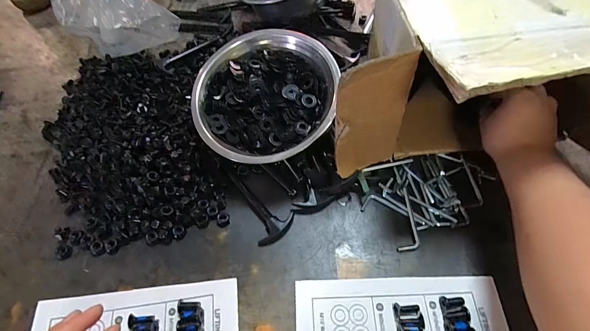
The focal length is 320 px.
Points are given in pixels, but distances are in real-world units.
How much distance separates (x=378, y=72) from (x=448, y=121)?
0.711 feet

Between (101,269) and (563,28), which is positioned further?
(101,269)

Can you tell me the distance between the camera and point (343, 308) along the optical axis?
358mm

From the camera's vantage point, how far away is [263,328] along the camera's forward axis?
0.354 m

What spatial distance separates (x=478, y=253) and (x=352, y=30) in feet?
1.399

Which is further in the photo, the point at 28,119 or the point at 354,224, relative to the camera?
the point at 28,119

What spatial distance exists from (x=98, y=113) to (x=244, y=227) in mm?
271

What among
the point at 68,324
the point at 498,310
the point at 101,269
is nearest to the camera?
the point at 68,324

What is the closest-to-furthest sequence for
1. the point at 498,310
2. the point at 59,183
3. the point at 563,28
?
the point at 563,28 → the point at 498,310 → the point at 59,183

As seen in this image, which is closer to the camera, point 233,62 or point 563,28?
point 563,28

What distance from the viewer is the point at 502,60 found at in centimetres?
26.3

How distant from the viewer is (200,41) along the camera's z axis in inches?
22.55

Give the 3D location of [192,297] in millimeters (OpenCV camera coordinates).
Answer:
(-117, 151, 369)

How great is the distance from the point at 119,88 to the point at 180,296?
1.088ft

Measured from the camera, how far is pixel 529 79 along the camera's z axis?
0.237m

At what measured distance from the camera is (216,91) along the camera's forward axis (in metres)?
0.427

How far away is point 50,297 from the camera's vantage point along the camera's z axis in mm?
369

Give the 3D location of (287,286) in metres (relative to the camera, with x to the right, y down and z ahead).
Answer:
(-0.009, 0.141, 0.377)

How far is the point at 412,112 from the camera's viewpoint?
479 mm

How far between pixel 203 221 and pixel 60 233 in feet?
0.583

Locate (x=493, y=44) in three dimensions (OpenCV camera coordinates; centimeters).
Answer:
(17.6, -10.8, 28.7)

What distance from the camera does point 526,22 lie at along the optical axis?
30.5cm

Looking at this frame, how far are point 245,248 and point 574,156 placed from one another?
46.3 cm
